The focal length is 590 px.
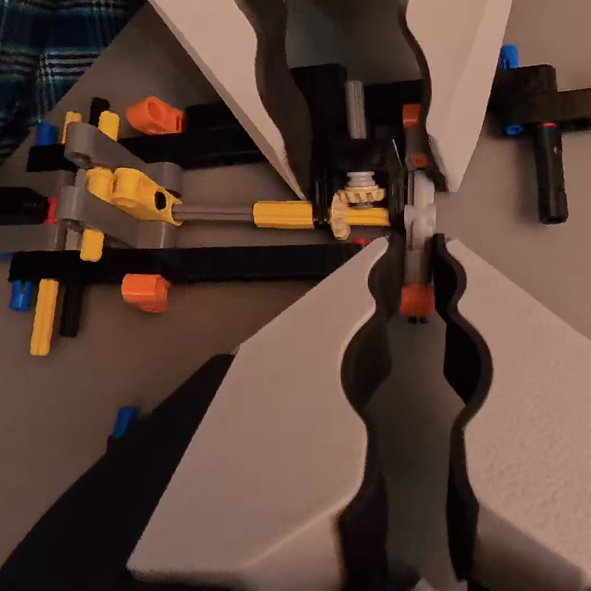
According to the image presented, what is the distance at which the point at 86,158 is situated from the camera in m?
0.159

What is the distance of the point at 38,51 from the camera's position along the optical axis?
0.203 metres

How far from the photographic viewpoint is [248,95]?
0.137 metres

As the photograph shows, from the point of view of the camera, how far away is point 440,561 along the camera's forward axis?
0.477 ft
